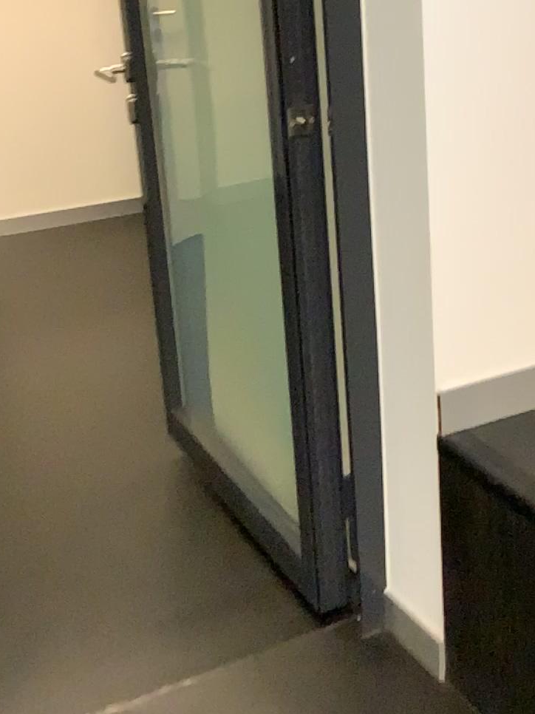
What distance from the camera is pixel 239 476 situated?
9.20ft

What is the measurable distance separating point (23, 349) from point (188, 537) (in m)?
1.55

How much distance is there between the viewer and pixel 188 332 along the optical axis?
3092 millimetres

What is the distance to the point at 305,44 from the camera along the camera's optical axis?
198 centimetres

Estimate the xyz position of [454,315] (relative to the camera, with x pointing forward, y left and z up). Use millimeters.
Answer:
(1931, -310, 67)

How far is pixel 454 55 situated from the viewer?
177 centimetres

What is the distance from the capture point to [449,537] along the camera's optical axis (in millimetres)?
2054

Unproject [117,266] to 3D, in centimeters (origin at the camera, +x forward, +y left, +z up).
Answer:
(498, 63, 38)

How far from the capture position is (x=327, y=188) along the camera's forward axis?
2068mm

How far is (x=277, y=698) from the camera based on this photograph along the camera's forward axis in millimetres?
2179

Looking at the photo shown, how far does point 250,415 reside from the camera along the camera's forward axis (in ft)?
8.91

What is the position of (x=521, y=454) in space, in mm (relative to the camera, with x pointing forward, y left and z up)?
(1910, -414, -160)

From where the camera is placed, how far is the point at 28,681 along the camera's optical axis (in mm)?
2351
